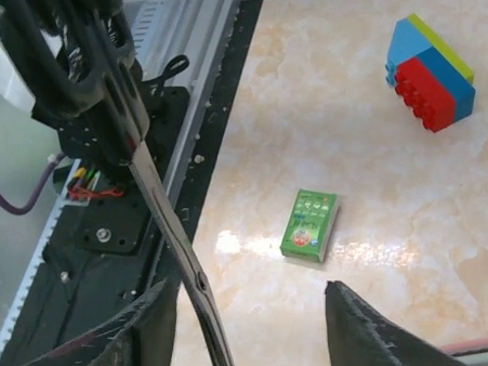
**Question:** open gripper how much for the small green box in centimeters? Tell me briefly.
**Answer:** Around 3.5 cm across.

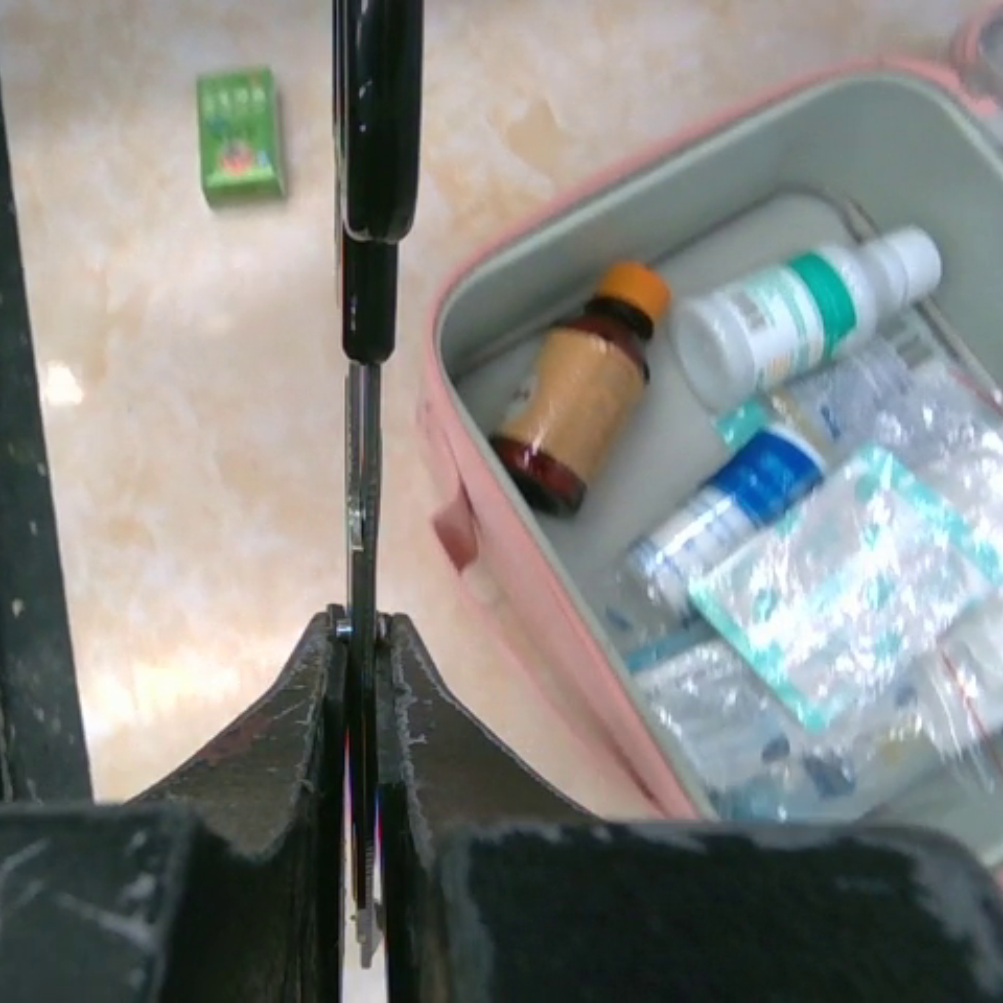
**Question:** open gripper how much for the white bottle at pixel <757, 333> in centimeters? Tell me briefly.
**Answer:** Around 3.9 cm across.

